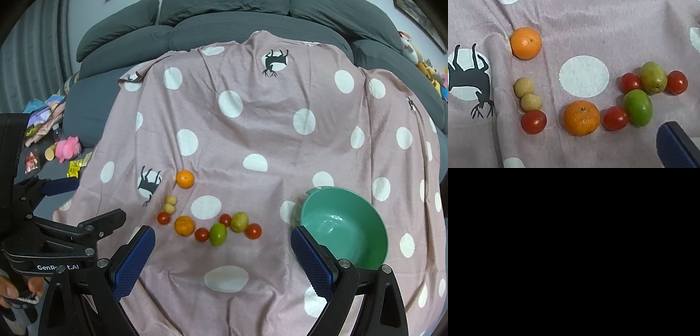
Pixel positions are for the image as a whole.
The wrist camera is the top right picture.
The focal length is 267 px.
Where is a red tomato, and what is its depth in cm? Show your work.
Position in the image: (533, 121)
Edge pixels: (520, 124), (546, 120)
Size in the image = sqrt((546 - 520)^2 + (124 - 120)^2) = 26 px
Actual size ≈ 3.1 cm
Depth = focal length * actual size / size in the image = 267 * 3.1 / 26 = 31.8 cm
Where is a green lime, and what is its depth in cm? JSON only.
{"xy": [637, 107], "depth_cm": 29.3}
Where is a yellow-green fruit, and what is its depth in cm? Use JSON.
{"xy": [654, 77], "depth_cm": 31.5}
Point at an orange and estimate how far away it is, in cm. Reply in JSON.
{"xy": [525, 43], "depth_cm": 36.6}
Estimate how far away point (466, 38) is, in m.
0.360
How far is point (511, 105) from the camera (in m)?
0.302
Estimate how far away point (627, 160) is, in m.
0.268
